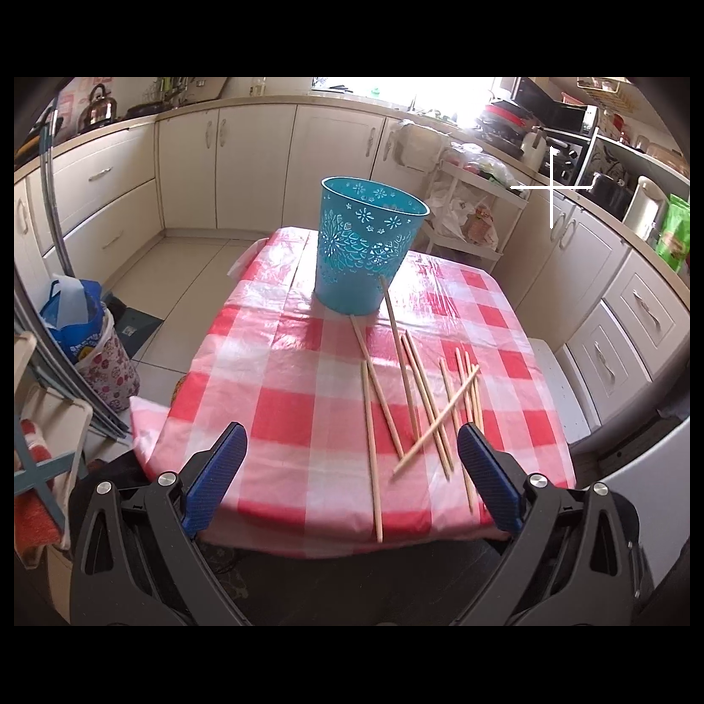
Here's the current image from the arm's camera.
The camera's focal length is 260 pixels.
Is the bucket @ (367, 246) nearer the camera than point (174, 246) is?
Yes.
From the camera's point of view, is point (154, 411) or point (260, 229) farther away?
Point (260, 229).
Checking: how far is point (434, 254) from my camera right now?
40.5 inches.
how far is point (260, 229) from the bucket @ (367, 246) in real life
44.9 inches.
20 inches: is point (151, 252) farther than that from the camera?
Yes.
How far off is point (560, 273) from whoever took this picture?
28.3 inches.
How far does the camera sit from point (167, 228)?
43.1 inches.
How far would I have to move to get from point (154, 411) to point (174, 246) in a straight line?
49.9 inches.
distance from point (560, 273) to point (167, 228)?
75.9 inches.
